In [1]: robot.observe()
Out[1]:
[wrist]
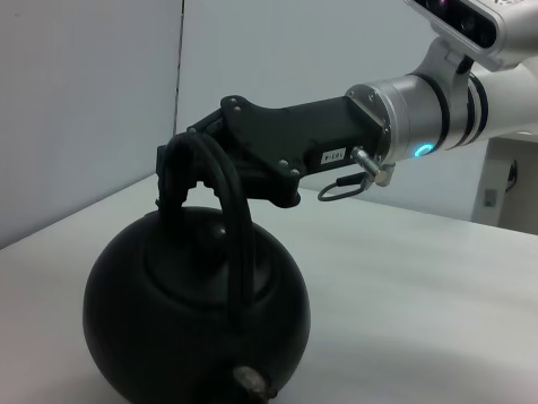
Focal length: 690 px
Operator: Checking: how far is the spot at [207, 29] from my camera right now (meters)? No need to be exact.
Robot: Approximately 0.87 m.
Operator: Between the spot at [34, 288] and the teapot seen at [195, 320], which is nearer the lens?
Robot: The teapot seen at [195, 320], I think.
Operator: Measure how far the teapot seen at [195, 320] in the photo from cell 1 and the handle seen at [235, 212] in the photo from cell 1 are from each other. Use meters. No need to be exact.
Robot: They're about 0.06 m apart.
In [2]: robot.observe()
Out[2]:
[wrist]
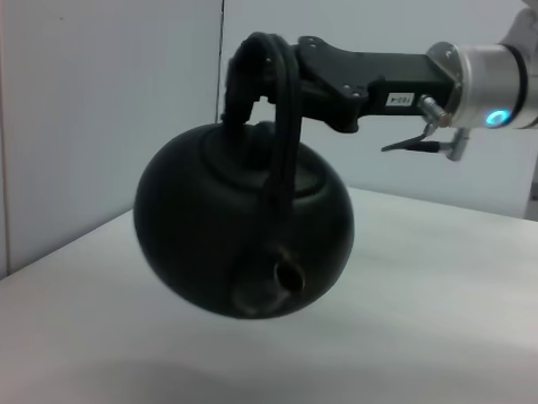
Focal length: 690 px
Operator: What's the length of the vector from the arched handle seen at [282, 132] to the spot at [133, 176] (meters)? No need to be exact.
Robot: My estimate is 0.43 m.
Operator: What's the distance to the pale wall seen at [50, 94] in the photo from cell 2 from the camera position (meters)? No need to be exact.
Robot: 0.58 m from the camera.
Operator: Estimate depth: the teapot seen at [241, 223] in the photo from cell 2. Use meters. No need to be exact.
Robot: Somewhere near 0.35 m.
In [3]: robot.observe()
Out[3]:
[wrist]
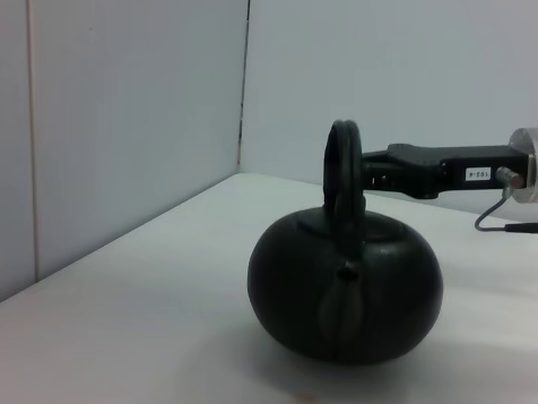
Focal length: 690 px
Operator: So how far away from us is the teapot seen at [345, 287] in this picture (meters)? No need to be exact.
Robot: 0.43 m or so.
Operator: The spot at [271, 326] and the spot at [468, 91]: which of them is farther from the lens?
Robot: The spot at [468, 91] is more distant.
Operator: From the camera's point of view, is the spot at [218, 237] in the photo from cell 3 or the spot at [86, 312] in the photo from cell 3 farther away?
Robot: The spot at [218, 237] in the photo from cell 3, by depth.
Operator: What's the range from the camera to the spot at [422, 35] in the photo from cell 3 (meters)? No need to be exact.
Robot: Estimated at 0.81 m.
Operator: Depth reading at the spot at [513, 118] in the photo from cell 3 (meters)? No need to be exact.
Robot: The spot at [513, 118] in the photo from cell 3 sits about 0.81 m away.
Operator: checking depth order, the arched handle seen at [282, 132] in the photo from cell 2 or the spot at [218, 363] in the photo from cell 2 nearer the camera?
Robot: That would be the arched handle seen at [282, 132] in the photo from cell 2.
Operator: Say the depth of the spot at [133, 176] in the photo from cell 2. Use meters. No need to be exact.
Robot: 0.74 m from the camera.
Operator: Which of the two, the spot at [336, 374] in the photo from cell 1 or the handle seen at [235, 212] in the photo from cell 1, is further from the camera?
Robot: The spot at [336, 374] in the photo from cell 1 lies farther out.
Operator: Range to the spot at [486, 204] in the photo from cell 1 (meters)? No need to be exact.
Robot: Maybe 1.91 m.
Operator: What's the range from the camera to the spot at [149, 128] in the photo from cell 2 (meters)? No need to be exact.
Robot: It's 0.76 m away.
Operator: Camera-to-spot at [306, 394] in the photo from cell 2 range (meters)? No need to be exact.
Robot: Roughly 0.46 m from the viewpoint.
